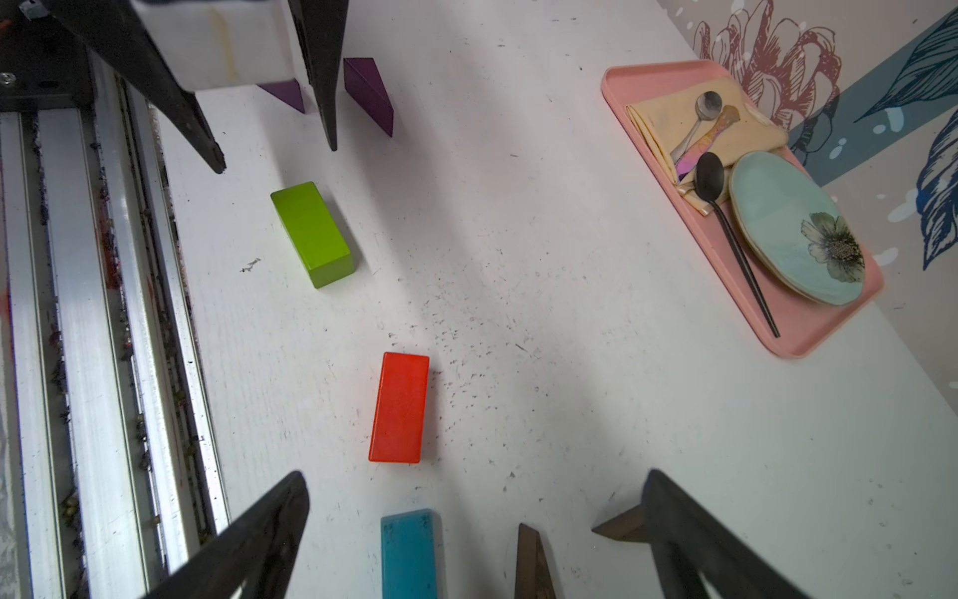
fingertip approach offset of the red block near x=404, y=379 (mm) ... 104
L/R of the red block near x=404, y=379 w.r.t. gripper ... left
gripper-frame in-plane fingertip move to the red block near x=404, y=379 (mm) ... left by 47 and down by 50
